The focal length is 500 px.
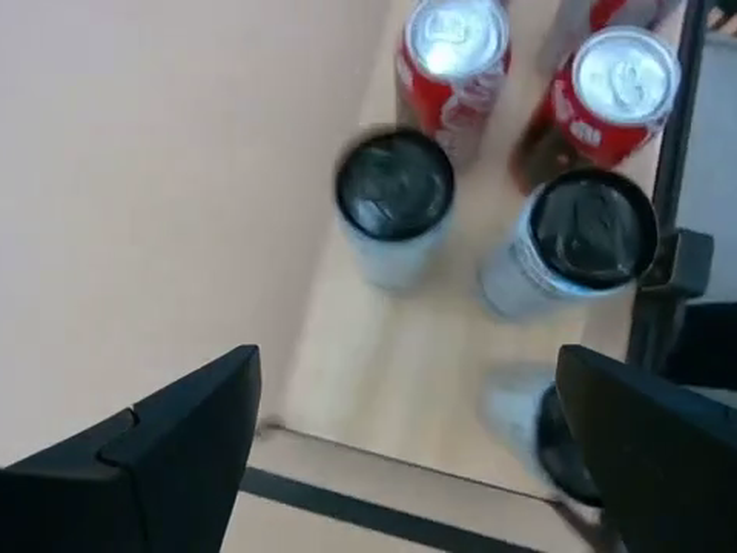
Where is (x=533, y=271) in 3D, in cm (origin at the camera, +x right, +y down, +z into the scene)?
(7.3, -0.2, 22.1)

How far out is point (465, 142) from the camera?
1.089ft

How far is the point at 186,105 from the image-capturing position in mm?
451

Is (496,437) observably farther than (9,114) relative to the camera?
No

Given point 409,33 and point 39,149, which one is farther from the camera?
point 39,149

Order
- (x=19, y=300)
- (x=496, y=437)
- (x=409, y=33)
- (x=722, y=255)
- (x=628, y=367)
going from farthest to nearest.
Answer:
(x=722, y=255) > (x=19, y=300) > (x=496, y=437) > (x=409, y=33) > (x=628, y=367)

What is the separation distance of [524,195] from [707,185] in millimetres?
986

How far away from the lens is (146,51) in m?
0.460

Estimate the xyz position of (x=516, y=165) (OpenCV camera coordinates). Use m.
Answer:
(0.111, -0.084, 0.375)

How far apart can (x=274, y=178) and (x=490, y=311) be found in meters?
0.218

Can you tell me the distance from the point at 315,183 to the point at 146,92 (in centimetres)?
18.1

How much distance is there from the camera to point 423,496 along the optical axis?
382 millimetres

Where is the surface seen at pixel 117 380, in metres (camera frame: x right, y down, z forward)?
(-0.208, 0.086, 0.407)

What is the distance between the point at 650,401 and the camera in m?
0.077

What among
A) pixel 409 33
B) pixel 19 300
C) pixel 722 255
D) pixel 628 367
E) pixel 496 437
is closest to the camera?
pixel 628 367

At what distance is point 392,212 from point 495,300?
119 millimetres

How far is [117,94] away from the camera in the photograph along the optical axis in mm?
454

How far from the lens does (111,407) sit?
15.87 inches

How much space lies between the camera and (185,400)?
0.251 ft

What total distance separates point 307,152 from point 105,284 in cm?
20.9

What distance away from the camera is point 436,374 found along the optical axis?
1.181ft

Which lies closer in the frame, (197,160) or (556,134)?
(556,134)

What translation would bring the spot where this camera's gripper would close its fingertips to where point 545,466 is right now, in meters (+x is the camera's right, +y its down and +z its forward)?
(0.068, 0.062, 0.104)

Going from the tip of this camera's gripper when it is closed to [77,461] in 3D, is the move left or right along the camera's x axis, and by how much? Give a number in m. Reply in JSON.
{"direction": "left", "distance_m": 0.044}

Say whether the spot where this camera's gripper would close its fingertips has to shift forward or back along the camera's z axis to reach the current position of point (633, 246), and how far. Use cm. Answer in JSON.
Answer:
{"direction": "forward", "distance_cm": 10.4}

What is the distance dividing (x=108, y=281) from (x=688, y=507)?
446mm

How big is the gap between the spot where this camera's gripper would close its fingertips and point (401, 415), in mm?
261
